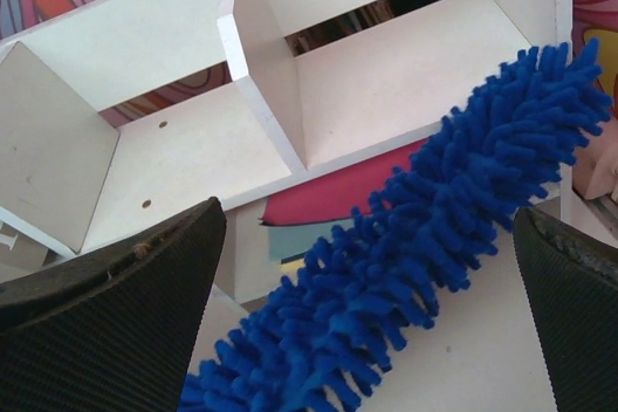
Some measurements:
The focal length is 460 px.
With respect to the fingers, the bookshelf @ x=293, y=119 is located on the left.
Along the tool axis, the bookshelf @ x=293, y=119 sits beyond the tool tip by 15 cm.
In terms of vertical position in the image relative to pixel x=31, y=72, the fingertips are further down.
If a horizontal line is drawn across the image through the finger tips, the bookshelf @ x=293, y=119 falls above it.
